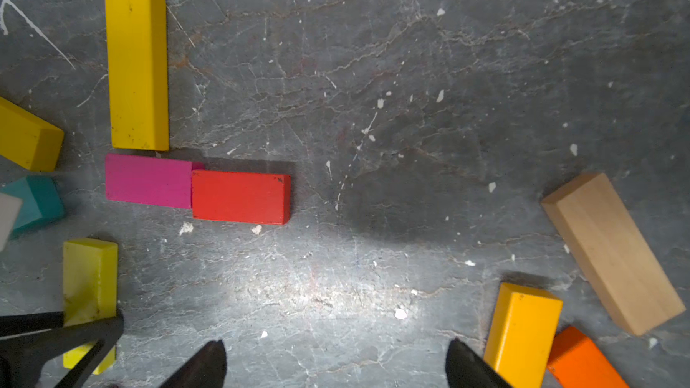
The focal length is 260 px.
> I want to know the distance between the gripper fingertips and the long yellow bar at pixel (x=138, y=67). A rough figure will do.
~19 centimetres.
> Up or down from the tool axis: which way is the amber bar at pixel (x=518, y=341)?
Down.
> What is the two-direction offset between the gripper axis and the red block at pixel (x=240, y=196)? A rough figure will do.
7 centimetres to the left, 2 centimetres up.
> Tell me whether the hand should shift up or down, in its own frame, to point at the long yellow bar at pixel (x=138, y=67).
Up.
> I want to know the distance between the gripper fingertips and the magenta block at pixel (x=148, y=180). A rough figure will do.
~16 centimetres.
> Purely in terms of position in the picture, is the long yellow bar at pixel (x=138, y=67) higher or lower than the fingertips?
Higher.
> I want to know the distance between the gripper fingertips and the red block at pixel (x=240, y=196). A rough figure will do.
~11 centimetres.
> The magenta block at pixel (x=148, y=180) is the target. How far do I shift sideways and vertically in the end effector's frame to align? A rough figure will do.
13 centimetres to the left, 3 centimetres up.
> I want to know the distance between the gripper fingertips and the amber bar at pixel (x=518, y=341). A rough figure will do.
~13 centimetres.
